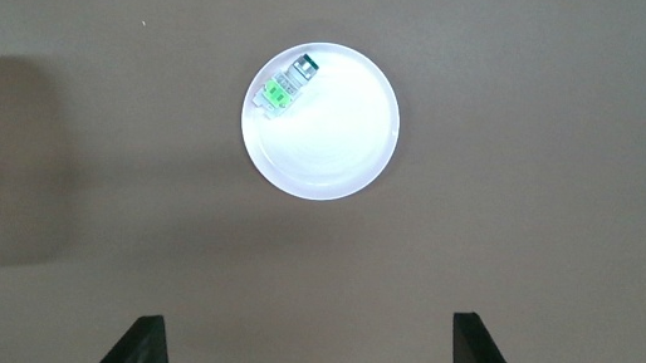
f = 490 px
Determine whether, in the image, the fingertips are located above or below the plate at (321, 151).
below
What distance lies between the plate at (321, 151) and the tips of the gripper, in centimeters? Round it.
43 centimeters
